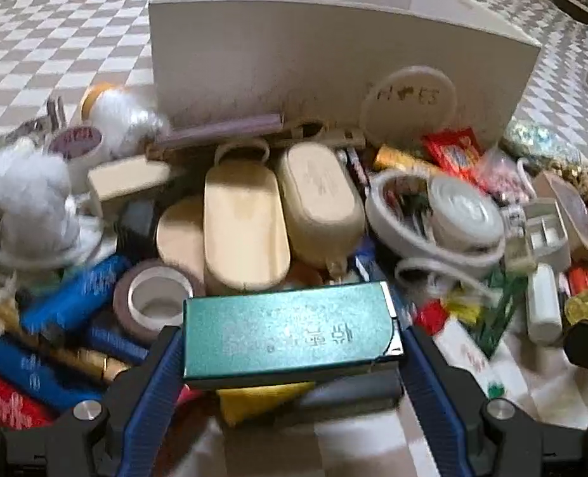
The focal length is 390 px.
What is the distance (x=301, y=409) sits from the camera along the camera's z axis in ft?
0.505

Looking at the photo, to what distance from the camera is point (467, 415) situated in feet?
0.238

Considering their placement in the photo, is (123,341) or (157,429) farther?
(123,341)

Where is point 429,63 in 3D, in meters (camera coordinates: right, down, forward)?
(0.100, -0.128, 0.253)

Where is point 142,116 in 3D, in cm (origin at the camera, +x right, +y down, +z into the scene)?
(-9.6, -7.7, 22.5)

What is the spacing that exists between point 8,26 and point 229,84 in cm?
49.3

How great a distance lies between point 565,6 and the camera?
112.9cm

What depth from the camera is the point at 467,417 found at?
0.237 ft

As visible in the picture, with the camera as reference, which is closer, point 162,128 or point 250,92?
point 162,128

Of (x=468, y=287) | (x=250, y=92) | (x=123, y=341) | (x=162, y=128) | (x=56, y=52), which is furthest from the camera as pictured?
(x=56, y=52)

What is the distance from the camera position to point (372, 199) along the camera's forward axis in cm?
21.0

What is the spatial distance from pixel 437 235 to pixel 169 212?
149 mm

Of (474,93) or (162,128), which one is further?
(474,93)

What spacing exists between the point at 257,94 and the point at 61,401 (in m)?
0.220

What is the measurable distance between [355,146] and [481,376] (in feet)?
0.599

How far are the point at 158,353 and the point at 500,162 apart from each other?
30.6 centimetres

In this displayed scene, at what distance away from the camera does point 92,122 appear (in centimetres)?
24.1

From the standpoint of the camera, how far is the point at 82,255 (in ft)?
0.616

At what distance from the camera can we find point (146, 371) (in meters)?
0.090

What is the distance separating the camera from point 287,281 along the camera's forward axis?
0.647 feet

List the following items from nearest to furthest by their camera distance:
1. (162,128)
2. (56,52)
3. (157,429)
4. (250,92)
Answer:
(157,429) → (162,128) → (250,92) → (56,52)

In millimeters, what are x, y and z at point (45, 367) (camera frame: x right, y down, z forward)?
(-111, 59, 142)
